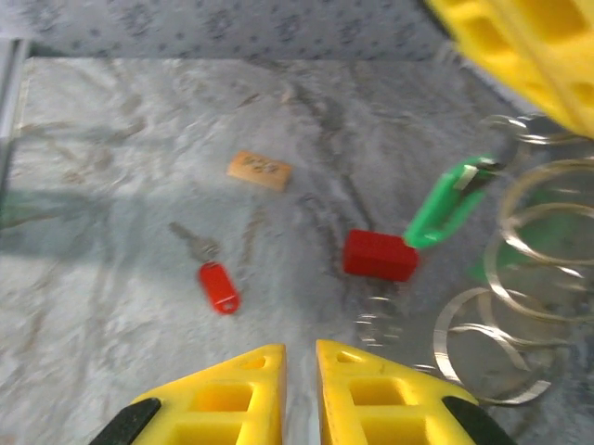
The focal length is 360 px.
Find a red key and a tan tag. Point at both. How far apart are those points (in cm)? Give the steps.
Red key: pixel (215, 283), depth: about 29.2 cm
Tan tag: pixel (260, 170), depth: about 37.8 cm
Difference across the image: about 10.7 cm
Depth difference = 37.8 - 29.2 = 8.6 cm
Distance = sqrt(difference across the image^2 + depth difference^2) = sqrt(10.7^2 + 8.6^2) = 13.7 cm
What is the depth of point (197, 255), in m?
0.311
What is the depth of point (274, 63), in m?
0.567
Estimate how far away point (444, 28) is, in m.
0.076
